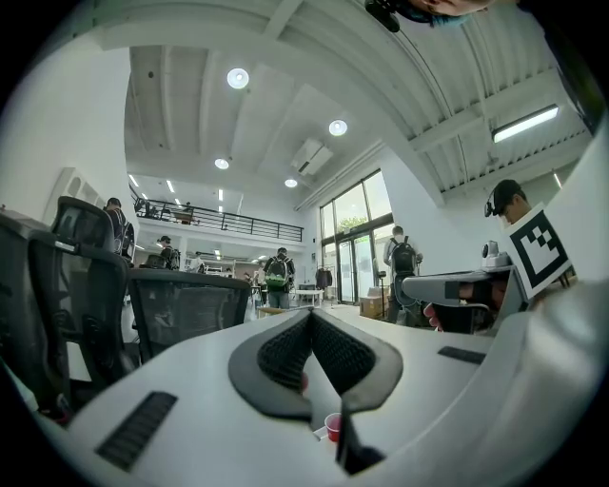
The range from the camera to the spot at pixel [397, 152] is 4.7 ft.
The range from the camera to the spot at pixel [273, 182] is 18.5 ft.
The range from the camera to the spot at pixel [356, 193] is 15.9 ft.
